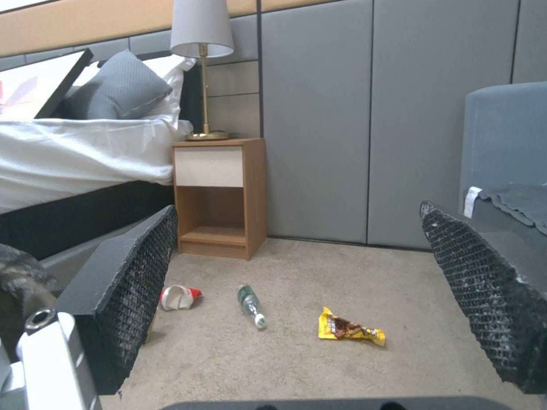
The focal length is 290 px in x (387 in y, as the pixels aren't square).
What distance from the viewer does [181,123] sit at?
1393 mm

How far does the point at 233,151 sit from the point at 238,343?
654mm

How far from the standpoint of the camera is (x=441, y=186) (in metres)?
1.280

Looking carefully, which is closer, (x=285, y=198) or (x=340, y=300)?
(x=340, y=300)

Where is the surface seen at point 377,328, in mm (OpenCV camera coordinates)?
(319, 284, 882)

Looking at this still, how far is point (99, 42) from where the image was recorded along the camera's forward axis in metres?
1.797

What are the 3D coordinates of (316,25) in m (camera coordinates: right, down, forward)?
(0.195, -0.613, 1.317)

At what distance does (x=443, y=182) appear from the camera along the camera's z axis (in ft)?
4.171

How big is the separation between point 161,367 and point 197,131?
41.57 inches

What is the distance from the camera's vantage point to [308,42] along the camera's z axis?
52.97 inches

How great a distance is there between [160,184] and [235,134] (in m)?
0.453

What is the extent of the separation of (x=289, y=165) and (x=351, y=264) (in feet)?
1.605

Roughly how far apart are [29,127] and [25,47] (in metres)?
1.705

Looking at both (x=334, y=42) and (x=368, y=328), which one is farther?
(x=334, y=42)

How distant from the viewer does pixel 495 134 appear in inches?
40.60

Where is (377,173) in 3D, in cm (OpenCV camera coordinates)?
(49.0, -11.0, 136.2)

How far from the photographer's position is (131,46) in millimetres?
1729

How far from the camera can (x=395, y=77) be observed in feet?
4.079

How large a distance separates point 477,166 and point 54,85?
5.357ft

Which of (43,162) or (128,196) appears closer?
(43,162)

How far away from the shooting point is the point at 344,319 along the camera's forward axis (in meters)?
0.925
